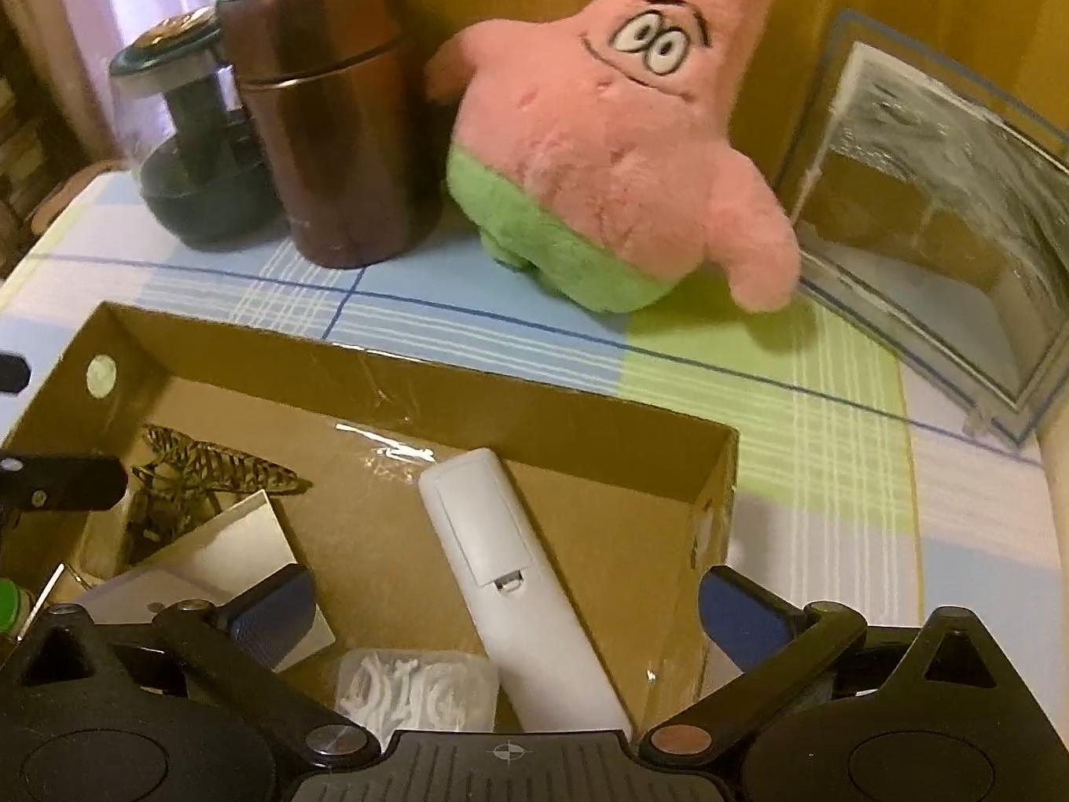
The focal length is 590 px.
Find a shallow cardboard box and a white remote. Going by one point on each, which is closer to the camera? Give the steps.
Shallow cardboard box: at (625, 490), depth ≈ 26.8 cm
White remote: at (555, 682), depth ≈ 21.2 cm
Comparison: 21.2 < 26.8
Closer: white remote
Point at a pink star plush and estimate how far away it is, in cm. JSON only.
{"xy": [594, 167], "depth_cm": 24.5}
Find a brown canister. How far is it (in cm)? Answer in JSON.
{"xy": [314, 39], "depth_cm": 24.5}
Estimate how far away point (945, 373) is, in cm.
28.4
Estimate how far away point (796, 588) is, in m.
0.238
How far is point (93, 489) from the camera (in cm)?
15.1
